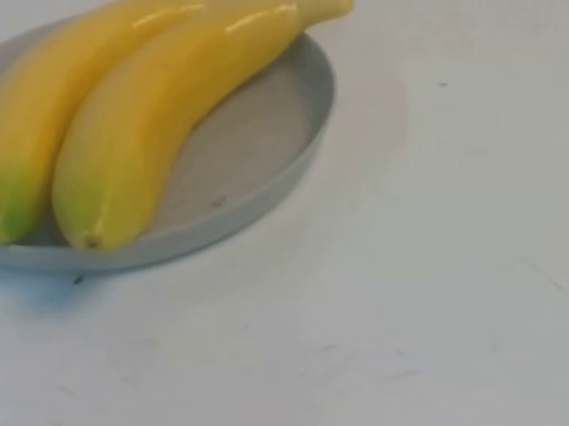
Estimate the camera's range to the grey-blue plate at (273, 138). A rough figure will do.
Around 0.42 m
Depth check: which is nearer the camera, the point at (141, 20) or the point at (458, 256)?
The point at (458, 256)
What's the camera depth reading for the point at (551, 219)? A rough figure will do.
Around 0.37 m
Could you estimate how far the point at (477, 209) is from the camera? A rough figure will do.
Around 0.38 m
